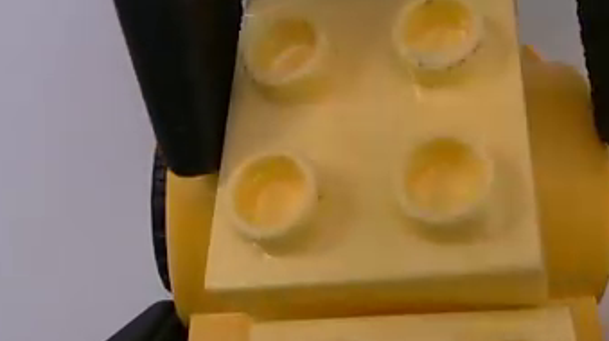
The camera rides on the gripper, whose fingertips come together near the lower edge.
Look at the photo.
Would you say the block at x=378, y=194 is less than 7 cm from the gripper's fingertips? Yes or no?

yes

